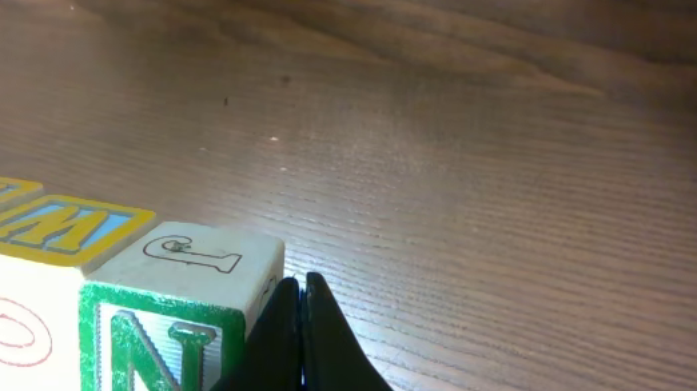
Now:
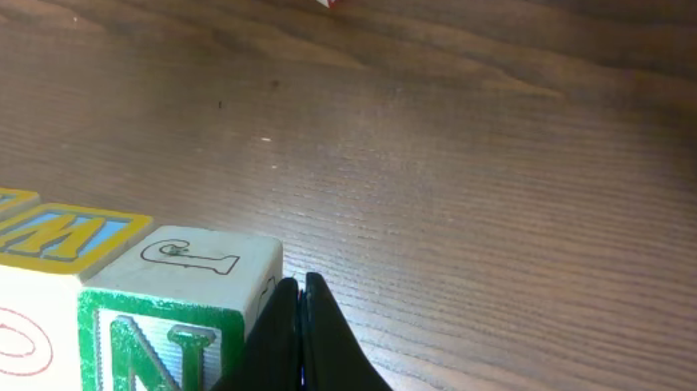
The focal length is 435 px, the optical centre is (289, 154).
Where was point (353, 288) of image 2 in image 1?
[367, 302]
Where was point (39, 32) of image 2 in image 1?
[33, 21]
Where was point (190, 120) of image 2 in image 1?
[193, 117]
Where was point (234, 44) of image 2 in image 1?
[241, 35]
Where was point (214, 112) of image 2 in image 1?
[219, 109]
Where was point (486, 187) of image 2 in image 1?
[516, 195]
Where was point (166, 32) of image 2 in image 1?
[168, 22]
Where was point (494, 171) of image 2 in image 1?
[525, 177]
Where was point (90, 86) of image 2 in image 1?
[87, 79]
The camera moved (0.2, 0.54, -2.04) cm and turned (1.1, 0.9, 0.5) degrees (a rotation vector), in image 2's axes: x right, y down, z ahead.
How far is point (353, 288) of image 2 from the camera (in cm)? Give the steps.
Same point in image 1: (367, 302)
Lens distortion: small
Corrected for the turn = (367, 302) rotated by (-1.1, -0.9, -0.5) degrees = (362, 310)
Shift in y = 310 - 288 = 22 px
Pixels from centre = 310 - 154 = 156 px
Depth = (focal length × move down - pixels from centre × move ahead) / shift = (435 × 0.54 - 156 × (-2.04)) / 22 = (234.9 - (-318.24)) / 22 = 553.14 / 22 = 25.1 cm
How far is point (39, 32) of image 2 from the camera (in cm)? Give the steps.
Same point in image 1: (33, 21)
Lens distortion: small
Corrected for the turn = (33, 21) rotated by (-1.1, -0.9, -0.5) degrees = (24, 31)
Shift in x = 24 - 39 = -15 px
Pixels from centre = 24 - 289 = -265 px
Depth = (focal length × move right - pixels from centre × move ahead) / shift = (435 × 0.2 - (-265) × (-2.04)) / (-15) = (87 - 540.6) / (-15) = -453.6 / (-15) = 30.2 cm
